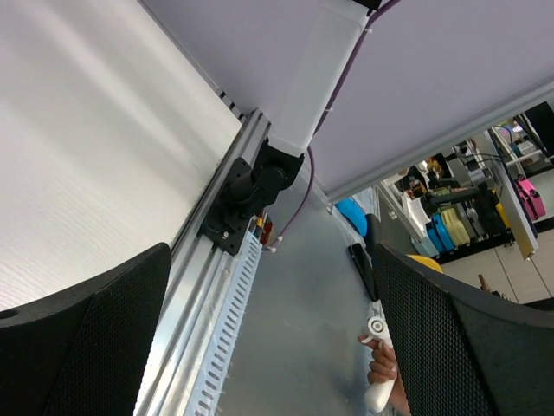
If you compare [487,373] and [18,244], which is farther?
[18,244]

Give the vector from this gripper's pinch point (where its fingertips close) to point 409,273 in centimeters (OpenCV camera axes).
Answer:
(4.6, 0.2, -4.1)

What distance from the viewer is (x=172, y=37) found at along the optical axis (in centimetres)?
64.8

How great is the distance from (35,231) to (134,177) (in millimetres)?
139

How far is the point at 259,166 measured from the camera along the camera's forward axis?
48.1cm

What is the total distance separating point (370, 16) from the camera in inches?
13.91

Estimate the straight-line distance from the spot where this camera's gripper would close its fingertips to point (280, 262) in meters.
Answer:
0.460

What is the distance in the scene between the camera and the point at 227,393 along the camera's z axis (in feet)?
1.320

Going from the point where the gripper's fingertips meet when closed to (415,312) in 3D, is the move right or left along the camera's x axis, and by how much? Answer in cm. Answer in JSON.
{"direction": "right", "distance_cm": 4.6}

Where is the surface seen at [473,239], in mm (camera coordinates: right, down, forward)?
(2463, 375, 4255)

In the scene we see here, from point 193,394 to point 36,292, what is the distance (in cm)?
19.0

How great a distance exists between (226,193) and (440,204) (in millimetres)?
1153

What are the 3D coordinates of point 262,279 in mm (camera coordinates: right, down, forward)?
(-24, 111, 542)

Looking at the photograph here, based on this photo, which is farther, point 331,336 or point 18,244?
point 331,336

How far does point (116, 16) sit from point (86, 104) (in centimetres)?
20.5

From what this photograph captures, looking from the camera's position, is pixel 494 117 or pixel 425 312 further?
pixel 494 117

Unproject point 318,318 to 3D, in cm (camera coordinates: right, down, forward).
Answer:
(7.6, 20.0, 62.6)

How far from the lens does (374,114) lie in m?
0.744

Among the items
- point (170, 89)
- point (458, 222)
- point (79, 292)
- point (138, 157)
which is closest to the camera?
point (79, 292)

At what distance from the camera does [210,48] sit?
71.5 centimetres

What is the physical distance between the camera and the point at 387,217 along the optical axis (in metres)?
1.330

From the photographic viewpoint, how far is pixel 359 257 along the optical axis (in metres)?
0.864

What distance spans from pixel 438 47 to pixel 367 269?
1.702 ft

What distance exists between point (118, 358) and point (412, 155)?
0.786 meters

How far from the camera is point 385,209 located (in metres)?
1.358

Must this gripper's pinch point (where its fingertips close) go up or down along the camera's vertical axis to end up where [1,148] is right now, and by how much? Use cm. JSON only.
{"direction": "up", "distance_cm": 7.6}

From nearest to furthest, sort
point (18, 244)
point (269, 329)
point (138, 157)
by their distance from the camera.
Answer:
point (18, 244) → point (138, 157) → point (269, 329)
